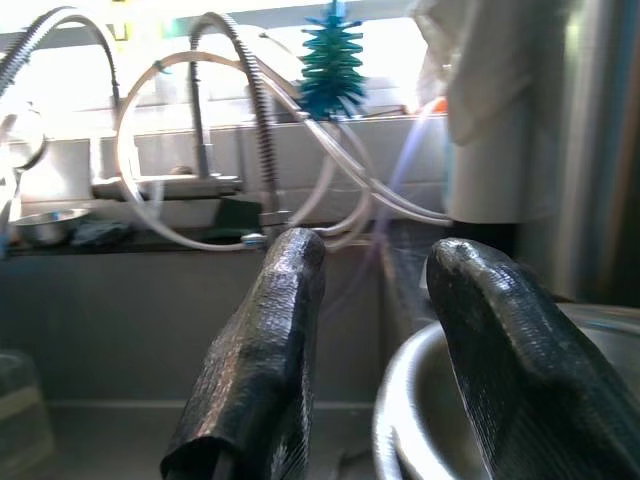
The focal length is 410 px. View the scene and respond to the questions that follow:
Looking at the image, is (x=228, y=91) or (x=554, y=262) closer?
(x=554, y=262)

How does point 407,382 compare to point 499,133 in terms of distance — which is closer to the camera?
point 407,382

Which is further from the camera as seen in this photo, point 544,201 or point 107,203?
point 107,203

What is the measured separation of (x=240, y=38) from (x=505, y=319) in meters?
0.356

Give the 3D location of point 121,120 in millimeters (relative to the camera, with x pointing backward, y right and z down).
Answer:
(-461, -227, -133)

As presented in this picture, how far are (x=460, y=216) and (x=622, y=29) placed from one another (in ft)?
0.621

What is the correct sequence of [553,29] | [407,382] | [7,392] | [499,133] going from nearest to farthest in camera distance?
[407,382], [553,29], [499,133], [7,392]

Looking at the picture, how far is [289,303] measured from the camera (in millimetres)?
65

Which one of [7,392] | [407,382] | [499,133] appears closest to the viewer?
[407,382]

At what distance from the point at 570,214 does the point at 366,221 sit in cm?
16.8

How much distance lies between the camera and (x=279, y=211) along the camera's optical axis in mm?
342

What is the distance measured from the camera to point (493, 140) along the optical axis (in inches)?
12.89

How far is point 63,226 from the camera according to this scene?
500 mm

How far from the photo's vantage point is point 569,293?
9.88 inches

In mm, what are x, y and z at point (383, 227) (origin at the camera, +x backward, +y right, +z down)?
(-443, 73, -9)

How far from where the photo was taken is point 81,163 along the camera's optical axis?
0.521 metres

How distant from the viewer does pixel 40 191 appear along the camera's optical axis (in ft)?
1.730

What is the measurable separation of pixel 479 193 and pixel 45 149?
1.678ft

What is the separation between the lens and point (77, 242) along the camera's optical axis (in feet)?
1.594

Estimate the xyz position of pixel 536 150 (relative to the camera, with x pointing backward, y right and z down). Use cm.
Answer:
(-28.6, 15.8, -6.1)

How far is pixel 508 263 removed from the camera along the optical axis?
0.075m

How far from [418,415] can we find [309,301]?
0.080 metres

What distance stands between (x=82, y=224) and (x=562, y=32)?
53.9cm
